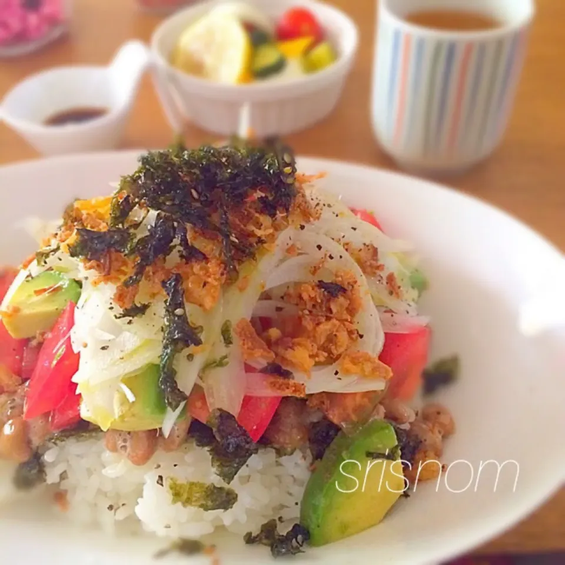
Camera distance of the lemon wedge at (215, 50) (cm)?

about 49.0 cm

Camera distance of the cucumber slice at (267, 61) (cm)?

about 48.1 cm

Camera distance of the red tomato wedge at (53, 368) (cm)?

about 31.9 cm

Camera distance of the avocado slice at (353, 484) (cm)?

about 30.5 cm

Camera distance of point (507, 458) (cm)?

about 31.2 cm

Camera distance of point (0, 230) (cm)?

about 39.0 cm

